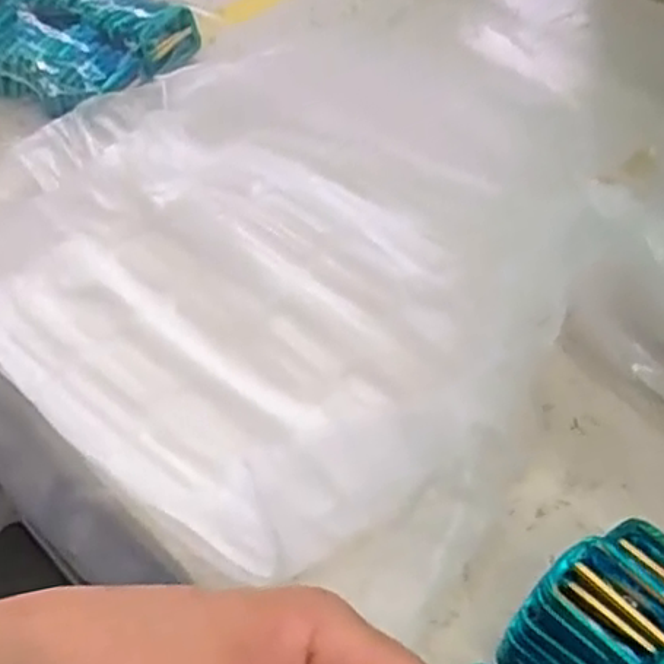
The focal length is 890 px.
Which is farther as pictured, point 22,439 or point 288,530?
point 22,439

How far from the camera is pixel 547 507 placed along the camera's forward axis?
37.1 cm

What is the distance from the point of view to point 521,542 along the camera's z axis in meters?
0.362

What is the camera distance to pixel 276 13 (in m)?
0.597

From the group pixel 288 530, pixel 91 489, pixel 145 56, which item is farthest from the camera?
pixel 145 56

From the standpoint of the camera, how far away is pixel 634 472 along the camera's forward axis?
0.385 m

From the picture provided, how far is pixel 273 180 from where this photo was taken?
449 mm

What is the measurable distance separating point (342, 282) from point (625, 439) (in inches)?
5.60

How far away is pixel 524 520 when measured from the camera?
368 millimetres

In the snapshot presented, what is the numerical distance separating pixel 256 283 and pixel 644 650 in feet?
0.733

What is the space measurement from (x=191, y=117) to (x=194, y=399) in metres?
0.179

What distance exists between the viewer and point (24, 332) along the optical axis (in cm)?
41.2

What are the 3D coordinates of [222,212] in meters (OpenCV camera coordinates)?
(-0.054, -0.059, 0.439)

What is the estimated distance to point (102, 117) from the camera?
492mm

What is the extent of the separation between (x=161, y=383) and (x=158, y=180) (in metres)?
0.120

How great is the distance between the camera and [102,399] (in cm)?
39.0

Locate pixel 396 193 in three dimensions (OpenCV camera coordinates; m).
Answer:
(0.033, -0.072, 0.474)

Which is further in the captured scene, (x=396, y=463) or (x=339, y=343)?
(x=339, y=343)

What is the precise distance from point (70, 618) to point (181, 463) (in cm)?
15.3

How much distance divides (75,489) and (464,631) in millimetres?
172

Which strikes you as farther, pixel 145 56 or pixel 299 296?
pixel 145 56

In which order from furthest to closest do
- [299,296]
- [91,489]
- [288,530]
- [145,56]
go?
[145,56] → [299,296] → [91,489] → [288,530]

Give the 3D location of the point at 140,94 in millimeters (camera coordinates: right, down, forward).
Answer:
(-109, -136, 509)
